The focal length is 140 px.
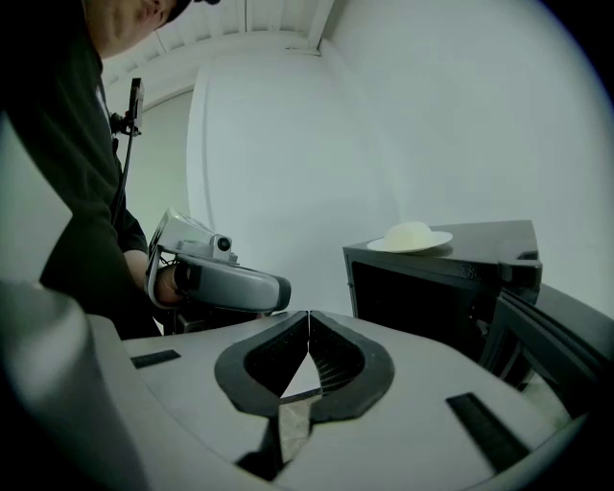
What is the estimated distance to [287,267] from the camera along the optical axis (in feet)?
2.25

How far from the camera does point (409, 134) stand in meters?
0.49

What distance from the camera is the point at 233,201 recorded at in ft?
2.07

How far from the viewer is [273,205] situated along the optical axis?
0.67m

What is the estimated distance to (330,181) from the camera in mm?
714

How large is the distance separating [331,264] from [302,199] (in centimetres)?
35.1

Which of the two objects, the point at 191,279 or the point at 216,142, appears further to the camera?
the point at 216,142

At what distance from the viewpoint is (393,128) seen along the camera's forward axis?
1.825 ft

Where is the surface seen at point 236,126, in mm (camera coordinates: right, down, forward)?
(-393, -632, 613)

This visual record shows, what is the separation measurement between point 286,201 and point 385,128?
0.66 meters

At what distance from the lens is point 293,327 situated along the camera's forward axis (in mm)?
83

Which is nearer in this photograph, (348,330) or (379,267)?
(348,330)

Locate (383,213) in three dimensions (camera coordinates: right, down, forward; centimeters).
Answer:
(43.5, -17.0, 78.8)

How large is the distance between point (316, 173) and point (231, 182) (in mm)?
422

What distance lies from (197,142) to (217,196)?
1.175 ft

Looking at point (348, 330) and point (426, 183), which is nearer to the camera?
point (348, 330)

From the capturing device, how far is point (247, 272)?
89 millimetres
